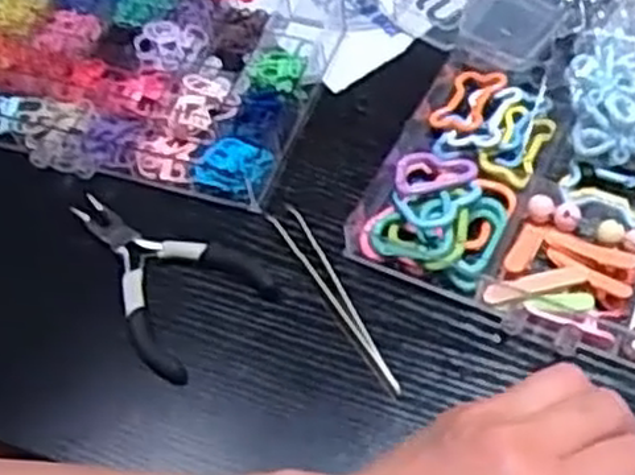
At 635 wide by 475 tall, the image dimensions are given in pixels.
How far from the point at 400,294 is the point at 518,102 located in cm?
12.9

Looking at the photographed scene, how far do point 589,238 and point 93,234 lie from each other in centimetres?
24.7

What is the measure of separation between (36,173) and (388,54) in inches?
8.15

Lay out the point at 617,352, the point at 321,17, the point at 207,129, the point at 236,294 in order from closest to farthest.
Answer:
1. the point at 617,352
2. the point at 236,294
3. the point at 207,129
4. the point at 321,17

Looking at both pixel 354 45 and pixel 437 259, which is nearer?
pixel 437 259

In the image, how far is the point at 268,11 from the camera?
583 millimetres

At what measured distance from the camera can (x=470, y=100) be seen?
51.6 centimetres

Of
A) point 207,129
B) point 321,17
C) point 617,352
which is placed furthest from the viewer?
point 321,17

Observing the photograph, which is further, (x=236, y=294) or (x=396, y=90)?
(x=396, y=90)

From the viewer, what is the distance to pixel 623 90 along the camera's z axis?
18.50 inches

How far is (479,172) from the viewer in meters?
0.48

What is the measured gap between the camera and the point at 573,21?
1.662ft

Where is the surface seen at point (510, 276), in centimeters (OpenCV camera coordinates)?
(9.1, 1.8, 44.7)

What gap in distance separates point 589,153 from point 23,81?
310mm

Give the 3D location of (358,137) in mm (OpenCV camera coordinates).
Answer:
(22, -54, 519)

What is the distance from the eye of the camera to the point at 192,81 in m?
0.54

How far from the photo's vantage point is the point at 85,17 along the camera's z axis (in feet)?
1.92

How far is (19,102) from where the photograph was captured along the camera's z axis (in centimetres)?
54.1

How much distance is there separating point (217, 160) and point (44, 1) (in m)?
0.17

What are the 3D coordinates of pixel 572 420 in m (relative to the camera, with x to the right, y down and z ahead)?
(0.094, 0.067, 0.346)

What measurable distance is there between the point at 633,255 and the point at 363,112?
0.556ft

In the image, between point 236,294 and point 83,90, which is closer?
point 236,294

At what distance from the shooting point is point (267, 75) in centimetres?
54.1
